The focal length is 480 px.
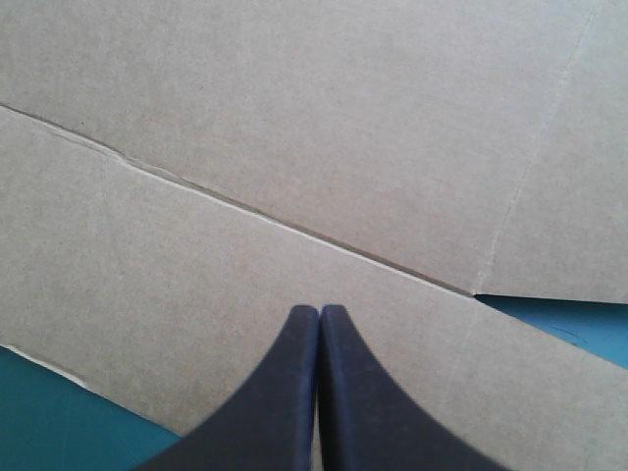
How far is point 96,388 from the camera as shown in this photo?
20.8 cm

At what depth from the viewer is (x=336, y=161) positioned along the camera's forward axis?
237 mm

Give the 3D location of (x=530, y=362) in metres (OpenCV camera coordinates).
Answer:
(0.091, 0.063, 0.205)

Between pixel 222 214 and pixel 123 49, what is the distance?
11.2 centimetres

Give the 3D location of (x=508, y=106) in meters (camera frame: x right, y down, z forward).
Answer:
(0.098, -0.053, 0.244)

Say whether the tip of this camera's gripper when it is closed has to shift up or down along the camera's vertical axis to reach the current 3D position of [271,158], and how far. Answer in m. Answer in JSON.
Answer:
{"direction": "up", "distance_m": 0.059}

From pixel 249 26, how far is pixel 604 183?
194 millimetres

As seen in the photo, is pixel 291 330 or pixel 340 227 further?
pixel 340 227

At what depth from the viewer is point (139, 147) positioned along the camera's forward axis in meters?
0.242

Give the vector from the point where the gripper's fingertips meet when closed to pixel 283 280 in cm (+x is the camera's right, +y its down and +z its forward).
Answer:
(-1.5, -0.2, 9.6)

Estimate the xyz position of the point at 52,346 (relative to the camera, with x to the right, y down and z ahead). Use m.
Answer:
(-0.114, 0.059, 0.214)

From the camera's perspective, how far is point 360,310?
21.3 centimetres

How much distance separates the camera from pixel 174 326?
8.43 inches

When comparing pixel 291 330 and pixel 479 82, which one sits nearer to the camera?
pixel 291 330

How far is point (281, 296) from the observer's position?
0.710 ft

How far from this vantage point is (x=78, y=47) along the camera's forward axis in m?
0.264

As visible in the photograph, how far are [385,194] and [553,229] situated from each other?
7.8 centimetres

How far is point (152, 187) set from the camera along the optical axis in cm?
23.5

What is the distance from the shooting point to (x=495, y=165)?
23.5 cm

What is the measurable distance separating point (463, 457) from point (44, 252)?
218 mm

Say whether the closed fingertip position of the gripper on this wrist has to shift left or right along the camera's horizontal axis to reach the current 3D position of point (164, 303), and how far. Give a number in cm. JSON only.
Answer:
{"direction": "left", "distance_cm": 6.8}

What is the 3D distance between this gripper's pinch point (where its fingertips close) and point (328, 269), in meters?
0.098

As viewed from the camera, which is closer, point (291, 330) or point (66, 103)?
point (291, 330)

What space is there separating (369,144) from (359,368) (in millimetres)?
165

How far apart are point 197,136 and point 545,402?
0.196 metres
